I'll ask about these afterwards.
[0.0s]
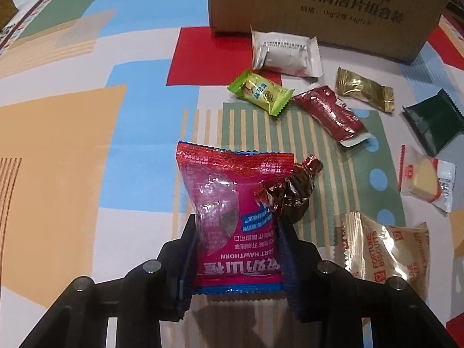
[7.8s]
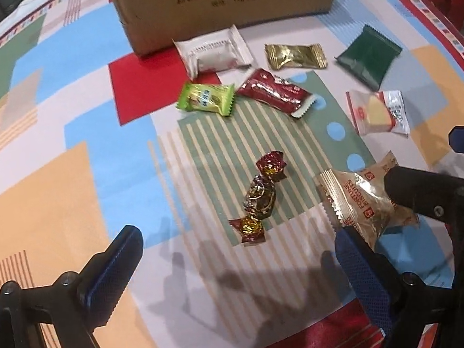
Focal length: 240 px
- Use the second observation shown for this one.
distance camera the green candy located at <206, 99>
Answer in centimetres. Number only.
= 18.4
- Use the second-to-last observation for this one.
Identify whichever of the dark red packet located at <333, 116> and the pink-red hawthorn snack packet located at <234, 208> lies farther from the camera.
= dark red packet
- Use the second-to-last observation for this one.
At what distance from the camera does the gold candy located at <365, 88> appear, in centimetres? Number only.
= 18.4
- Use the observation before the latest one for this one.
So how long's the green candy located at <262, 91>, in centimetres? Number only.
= 4.3
